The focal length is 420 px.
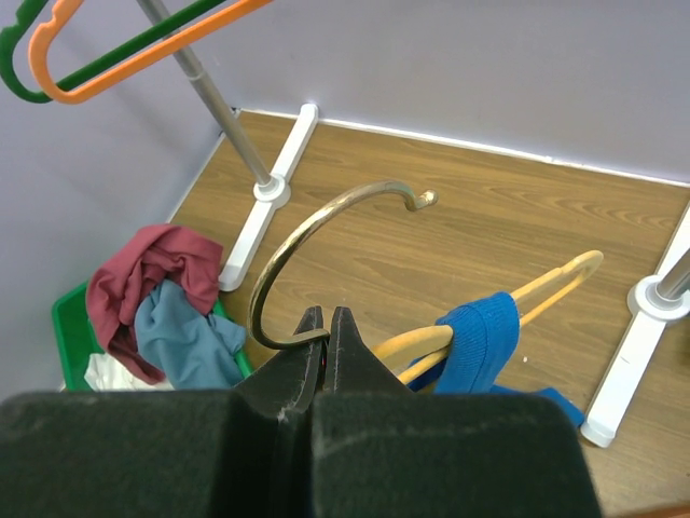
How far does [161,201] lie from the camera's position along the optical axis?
78.8cm

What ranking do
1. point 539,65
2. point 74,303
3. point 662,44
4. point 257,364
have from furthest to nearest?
1. point 74,303
2. point 257,364
3. point 539,65
4. point 662,44

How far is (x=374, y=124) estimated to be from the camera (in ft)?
2.43

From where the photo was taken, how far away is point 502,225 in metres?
0.60

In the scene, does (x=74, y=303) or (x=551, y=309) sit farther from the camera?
(x=74, y=303)

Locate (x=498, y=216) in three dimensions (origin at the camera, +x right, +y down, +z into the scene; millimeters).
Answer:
(216, -64, 606)

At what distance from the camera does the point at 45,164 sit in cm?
59.1

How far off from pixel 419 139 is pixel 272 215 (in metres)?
0.28

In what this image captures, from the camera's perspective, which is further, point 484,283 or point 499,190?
point 499,190

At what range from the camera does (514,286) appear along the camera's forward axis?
556mm

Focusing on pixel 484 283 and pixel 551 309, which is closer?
pixel 551 309

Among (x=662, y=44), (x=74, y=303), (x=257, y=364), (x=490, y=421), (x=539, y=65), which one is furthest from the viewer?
(x=74, y=303)

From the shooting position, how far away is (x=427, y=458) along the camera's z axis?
0.101ft

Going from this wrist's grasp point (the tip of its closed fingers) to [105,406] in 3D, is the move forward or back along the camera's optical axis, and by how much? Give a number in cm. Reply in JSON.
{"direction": "back", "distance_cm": 11.5}

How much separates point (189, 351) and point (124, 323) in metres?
0.10

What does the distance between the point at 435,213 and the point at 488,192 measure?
8.5cm

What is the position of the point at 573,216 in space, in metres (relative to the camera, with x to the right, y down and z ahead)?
(0.309, -0.062, 0.578)

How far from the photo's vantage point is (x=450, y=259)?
59.6 cm

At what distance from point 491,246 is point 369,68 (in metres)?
0.32

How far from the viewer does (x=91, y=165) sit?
0.65 m

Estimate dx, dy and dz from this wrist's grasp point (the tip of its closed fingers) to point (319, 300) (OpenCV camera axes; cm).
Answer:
(-3.5, 3.7, 46.9)

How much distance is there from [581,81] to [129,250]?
597 mm

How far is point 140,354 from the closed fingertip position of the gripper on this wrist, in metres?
0.46

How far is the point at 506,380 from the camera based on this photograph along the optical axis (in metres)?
0.51

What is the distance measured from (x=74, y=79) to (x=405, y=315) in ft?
1.50

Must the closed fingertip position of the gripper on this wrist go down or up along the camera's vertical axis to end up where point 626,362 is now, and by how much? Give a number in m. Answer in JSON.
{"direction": "down", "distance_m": 0.093}

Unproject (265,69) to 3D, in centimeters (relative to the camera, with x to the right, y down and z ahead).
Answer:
(-14.4, -33.6, 73.9)
